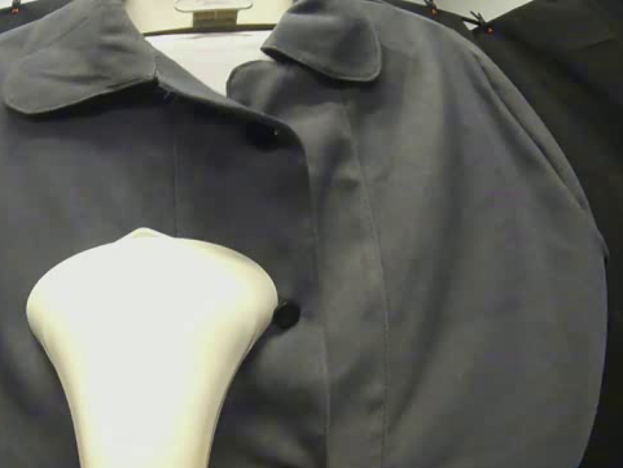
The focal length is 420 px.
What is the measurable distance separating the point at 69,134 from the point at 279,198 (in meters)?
0.12

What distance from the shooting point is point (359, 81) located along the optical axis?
25.2 centimetres

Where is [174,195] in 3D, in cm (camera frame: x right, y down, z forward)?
(-6.5, -2.2, 19.4)

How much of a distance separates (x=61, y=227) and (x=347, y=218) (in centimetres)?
14.4

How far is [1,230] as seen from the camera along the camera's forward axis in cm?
16.6

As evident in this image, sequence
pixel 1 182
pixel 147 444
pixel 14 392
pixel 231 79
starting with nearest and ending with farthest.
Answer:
pixel 147 444, pixel 14 392, pixel 1 182, pixel 231 79

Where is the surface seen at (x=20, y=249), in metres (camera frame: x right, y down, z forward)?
(-0.138, 0.004, 0.166)

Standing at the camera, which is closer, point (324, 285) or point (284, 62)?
point (324, 285)

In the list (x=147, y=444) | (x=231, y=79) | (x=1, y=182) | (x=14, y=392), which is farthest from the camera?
(x=231, y=79)

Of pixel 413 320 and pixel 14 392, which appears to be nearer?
pixel 14 392

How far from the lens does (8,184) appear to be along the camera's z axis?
0.17m

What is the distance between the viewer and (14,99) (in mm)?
189

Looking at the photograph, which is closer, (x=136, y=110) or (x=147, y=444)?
(x=147, y=444)

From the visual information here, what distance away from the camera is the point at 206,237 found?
0.622ft

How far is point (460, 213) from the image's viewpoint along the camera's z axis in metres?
0.24

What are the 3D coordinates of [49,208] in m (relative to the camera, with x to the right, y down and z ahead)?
(-0.126, -0.019, 0.176)

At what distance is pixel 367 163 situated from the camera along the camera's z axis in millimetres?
235

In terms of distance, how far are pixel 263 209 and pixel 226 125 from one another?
5.5 cm

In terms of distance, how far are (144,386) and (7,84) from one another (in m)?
0.23

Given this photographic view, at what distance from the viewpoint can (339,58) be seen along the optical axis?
251mm

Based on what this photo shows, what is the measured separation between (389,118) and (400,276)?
11.1 cm

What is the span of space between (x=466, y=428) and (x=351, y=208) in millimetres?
148

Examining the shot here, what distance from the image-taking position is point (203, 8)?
258 millimetres
